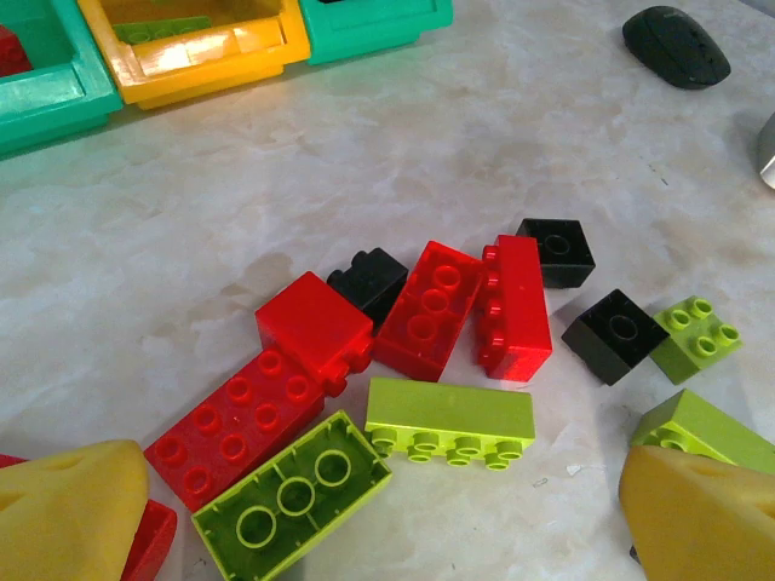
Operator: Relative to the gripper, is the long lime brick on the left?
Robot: no
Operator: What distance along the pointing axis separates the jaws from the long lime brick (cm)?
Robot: 7.0 centimetres
